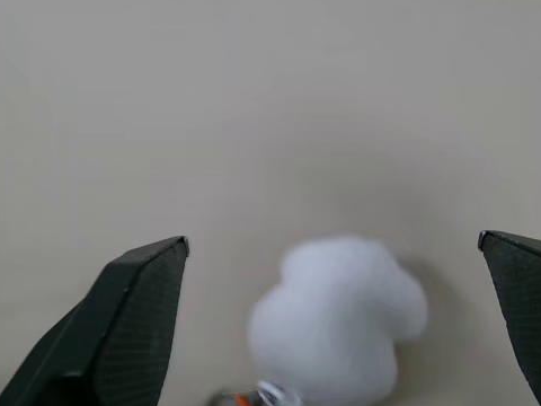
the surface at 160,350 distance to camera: 8.2 cm
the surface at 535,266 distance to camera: 8.1 cm
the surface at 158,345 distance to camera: 8.1 cm
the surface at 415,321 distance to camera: 16.1 cm
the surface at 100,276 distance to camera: 7.6 cm
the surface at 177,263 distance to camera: 9.8 cm
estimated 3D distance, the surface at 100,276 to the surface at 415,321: 12.2 cm
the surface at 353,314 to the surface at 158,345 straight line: 8.8 cm
